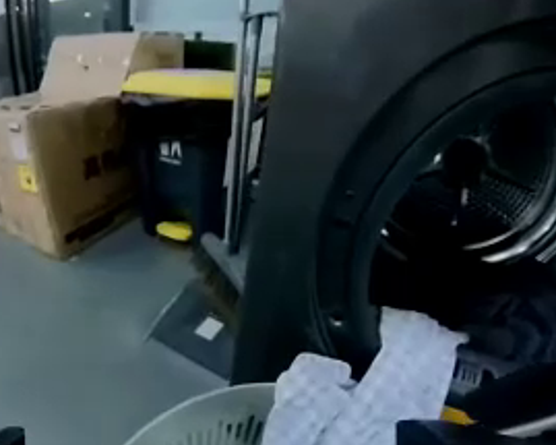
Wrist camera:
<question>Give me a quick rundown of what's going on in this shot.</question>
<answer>A pale checked cloth hangs between the open door of a dark front-loading laundry machine and a light-coloured basket below it. Behind the machine on the left are a cardboard box, a dark bin with a yellow lid, and a dustpan on a grey floor.</answer>
<question>Can you see whether pixel (366, 208) or pixel (98, 342) is farther from the camera?</question>
<answer>pixel (98, 342)</answer>
<question>How far does the pale checked cloth at (344, 427) lie from the point of view of this shot?</question>
<answer>293 millimetres</answer>
<question>Which one is more distant from the lens: pixel (255, 226) or pixel (135, 63)?</question>
<answer>pixel (135, 63)</answer>
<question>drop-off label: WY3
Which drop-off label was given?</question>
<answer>WY3</answer>
<question>Okay, pixel (366, 226) versus pixel (127, 201): which one's closer to the camera?</question>
<answer>pixel (366, 226)</answer>
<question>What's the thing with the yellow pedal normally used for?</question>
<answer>It's a bin for holding rubbish.</answer>
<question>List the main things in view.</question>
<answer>laundry machine, cloth, basket, cardboard box, bin, dustpan</answer>
